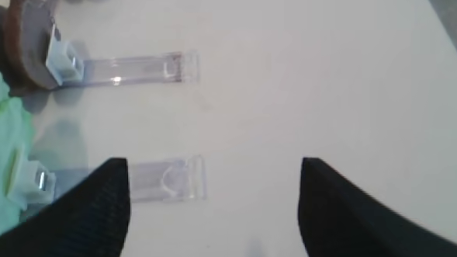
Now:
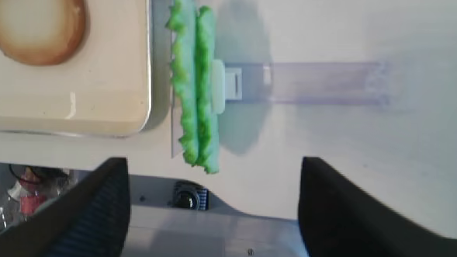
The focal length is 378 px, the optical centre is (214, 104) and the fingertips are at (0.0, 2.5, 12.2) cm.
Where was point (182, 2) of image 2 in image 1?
out of view
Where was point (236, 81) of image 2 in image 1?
[44, 179]
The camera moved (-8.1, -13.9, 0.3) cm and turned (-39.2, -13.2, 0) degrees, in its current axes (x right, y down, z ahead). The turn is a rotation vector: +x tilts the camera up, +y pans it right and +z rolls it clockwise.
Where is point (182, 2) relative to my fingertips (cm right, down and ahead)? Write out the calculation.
In image 1: out of view, so can't triangulate
Depth ≈ 20.4 cm
Right of the camera = (x - centre x) × depth / focal length = (182 - 214) × 20.4 / 378 = -1.7 cm
Down from the camera = (y - centre y) × depth / focal length = (2 - 104) × 20.4 / 378 = -5.5 cm
From the fingertips = (right, down, depth) - fingertips = (-1.7, -5.5, 20.4) - (0.0, 2.5, 12.2) = (-1.7, -8.0, 8.2) cm
Would closing now pinch that exact spot? no
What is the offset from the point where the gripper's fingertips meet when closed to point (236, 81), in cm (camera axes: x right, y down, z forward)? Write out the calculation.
In image 1: (44, 179)
Lens distortion: small
With the camera's turn undone = (44, 179) rotated by (39.2, 13.2, 0) degrees = (131, -93)
Parallax in y = -93 - 81 = -174 px
Pixels from centre = -93 - 104 = -197 px
Depth = (focal length × move down - pixels from centre × move ahead) / parallax = (378 × (-13.9) - (-197) × 0.3) / (-174) = (-5254.2 - (-59.1)) / (-174) = -5195.1 / (-174) = 29.9 cm
Right of the camera = (x - centre x) × depth / focal length = (236 - 214) × 29.9 / 378 = 1.7 cm
Down from the camera = (y - centre y) × depth / focal length = (81 - 104) × 29.9 / 378 = -1.8 cm
From the fingertips = (right, down, depth) - fingertips = (1.7, -1.8, 29.9) - (0.0, 2.5, 12.2) = (1.7, -4.3, 17.7) cm
Would closing now pinch that exact spot? no
